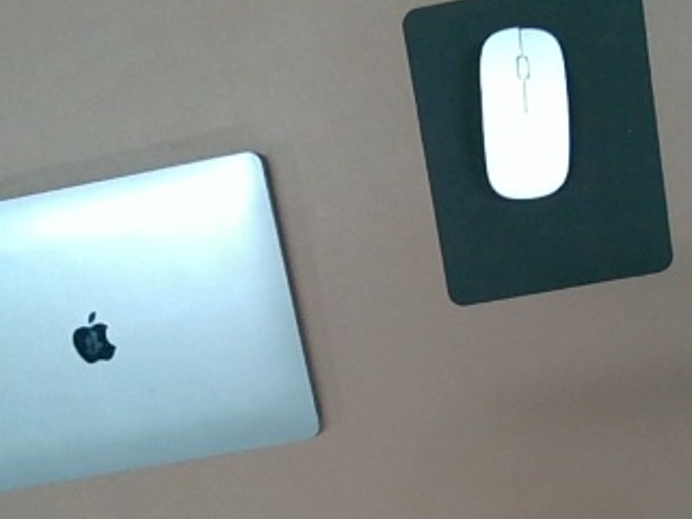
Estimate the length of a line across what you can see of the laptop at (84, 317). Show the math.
Real span ≈ 21.2 cm
Edges: (59, 191), (115, 471)
Apparent span = sqrt((115 - 59)^2 + (471 - 191)^2) = 286 px
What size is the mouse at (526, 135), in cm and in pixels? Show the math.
Real span ≈ 11.1 cm
Edges: (520, 28), (530, 197)
Apparent span = sqrt((530 - 520)^2 + (197 - 28)^2) = 169 px
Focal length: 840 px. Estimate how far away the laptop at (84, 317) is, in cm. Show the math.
Depth = focal length * real span / apparent span = 840 * 21.2 / 286 = 62.3 cm
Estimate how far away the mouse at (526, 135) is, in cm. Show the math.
Depth = focal length * real span / apparent span = 840 * 11.1 / 169 = 55.2 cm
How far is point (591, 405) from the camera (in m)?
0.634
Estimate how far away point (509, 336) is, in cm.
62.3
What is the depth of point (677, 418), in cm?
63.5
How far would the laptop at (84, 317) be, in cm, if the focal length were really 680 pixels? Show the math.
Depth = focal length * real span / apparent span = 680 * 21.2 / 286 = 50.4 cm
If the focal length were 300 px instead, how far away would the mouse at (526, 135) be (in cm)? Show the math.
Depth = focal length * real span / apparent span = 300 * 11.1 / 169 = 19.7 cm
